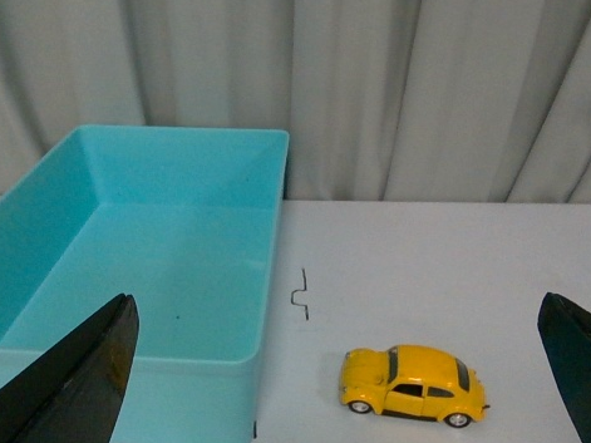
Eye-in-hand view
Suppose the lens faces north horizontally: is the turquoise plastic bin at pixel x=203, y=222 more to the west or east of the image centre? -> west
Which image direction, left or right, takes a centred tool toward the toy? -> right
